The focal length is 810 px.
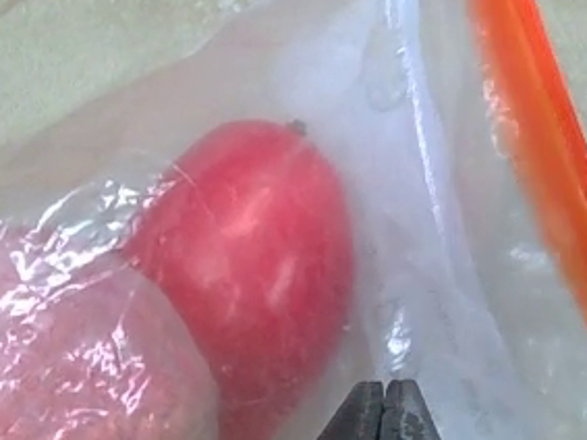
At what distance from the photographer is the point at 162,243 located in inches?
7.32

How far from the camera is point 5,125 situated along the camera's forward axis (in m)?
0.280

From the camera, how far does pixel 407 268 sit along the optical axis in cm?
21.0

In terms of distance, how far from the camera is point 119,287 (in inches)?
6.47

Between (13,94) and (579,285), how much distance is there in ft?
0.639

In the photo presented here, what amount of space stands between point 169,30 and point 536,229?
0.534 ft

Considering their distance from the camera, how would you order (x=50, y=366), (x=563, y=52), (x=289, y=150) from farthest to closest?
(x=563, y=52) > (x=289, y=150) > (x=50, y=366)

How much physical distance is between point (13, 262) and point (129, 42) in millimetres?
150

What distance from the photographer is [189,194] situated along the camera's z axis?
19.7 centimetres

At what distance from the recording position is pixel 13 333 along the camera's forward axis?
15.5 centimetres

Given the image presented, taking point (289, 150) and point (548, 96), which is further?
point (289, 150)

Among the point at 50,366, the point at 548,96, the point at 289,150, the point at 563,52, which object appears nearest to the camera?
the point at 50,366

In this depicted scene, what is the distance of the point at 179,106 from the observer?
0.264m

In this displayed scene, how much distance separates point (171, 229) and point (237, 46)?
0.352ft

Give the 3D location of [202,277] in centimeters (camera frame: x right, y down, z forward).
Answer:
(-1.9, 1.3, 18.3)

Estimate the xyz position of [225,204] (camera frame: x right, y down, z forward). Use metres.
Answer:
(-0.015, -0.003, 0.194)

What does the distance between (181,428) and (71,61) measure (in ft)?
0.551

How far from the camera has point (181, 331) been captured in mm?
169

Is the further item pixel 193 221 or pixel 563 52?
pixel 563 52

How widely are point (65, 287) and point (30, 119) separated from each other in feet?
0.447

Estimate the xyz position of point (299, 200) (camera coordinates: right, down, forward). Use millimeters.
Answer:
(2, -5, 198)

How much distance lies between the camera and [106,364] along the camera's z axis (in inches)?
6.17
